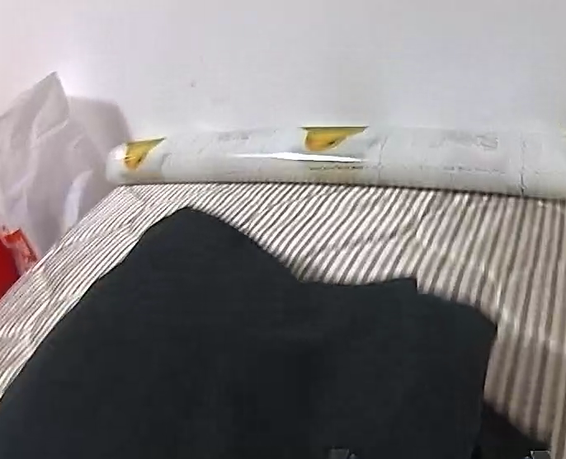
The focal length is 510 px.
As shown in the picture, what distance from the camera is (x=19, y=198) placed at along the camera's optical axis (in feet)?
1.988

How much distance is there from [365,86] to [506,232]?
0.207m

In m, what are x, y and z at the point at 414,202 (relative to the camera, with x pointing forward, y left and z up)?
(0.436, -0.113, 0.025)

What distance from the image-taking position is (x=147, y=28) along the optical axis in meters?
0.553

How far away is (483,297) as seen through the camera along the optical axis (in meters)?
0.310

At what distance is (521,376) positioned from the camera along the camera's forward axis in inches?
9.71

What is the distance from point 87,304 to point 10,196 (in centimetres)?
40.2

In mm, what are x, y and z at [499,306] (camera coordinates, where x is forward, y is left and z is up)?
(300, -136, -47)

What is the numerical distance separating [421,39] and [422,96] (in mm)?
56

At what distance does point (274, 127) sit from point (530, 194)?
0.276 meters

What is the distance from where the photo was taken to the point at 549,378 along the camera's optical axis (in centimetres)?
23.9

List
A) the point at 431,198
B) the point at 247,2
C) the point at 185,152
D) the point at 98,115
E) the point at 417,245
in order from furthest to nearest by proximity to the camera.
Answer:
the point at 98,115
the point at 185,152
the point at 247,2
the point at 431,198
the point at 417,245

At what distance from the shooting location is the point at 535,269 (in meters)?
0.320

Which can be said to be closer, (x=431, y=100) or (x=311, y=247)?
(x=311, y=247)

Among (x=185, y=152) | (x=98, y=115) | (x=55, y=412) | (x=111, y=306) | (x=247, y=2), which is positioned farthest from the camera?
(x=98, y=115)

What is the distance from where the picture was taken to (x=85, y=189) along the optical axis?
0.643m

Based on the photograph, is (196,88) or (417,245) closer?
(417,245)

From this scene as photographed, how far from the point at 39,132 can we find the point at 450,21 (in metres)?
0.491

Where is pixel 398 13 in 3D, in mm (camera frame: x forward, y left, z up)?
(434, -91, 201)

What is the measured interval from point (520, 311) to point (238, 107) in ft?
1.252

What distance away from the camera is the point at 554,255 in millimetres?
329

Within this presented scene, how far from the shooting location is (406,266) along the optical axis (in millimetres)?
357
